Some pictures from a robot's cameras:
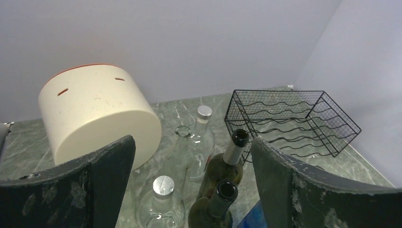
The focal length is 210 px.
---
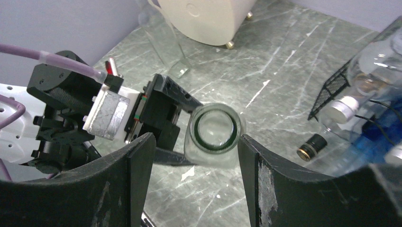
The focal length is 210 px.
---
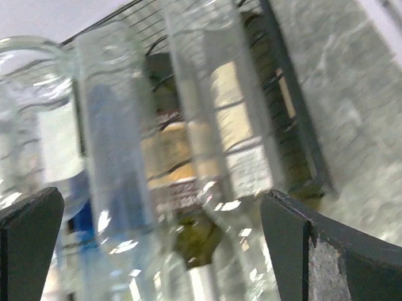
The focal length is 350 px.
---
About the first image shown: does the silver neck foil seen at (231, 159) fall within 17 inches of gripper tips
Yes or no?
yes
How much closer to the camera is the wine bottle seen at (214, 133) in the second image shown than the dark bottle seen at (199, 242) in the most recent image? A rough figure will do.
5 inches
